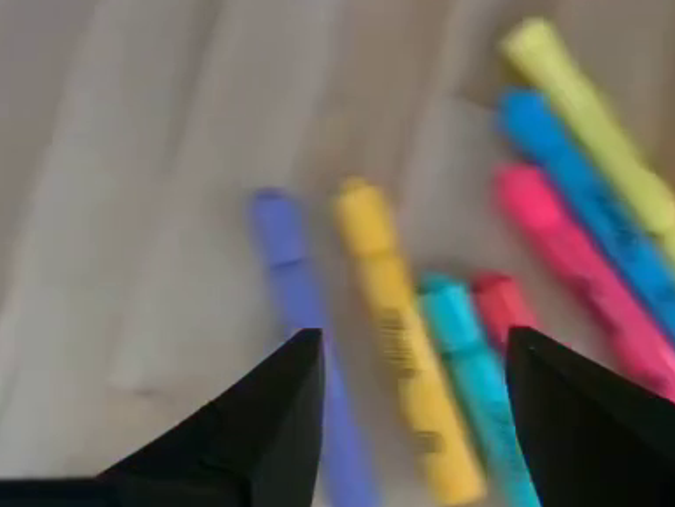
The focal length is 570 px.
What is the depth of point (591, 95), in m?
0.215
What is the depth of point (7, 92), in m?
0.218
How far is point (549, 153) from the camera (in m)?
0.214
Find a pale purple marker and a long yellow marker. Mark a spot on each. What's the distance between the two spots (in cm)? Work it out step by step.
Pale purple marker: at (276, 213), depth ~ 20.8 cm
Long yellow marker: at (451, 465), depth ~ 20.2 cm
Difference across the image ~ 11.0 cm
Depth difference = 20.8 - 20.2 = 0.6 cm
Straight-line distance = sqrt(difference across the image**2 + depth difference**2) = sqrt(11.0**2 + 0.6**2) = 11.0 cm
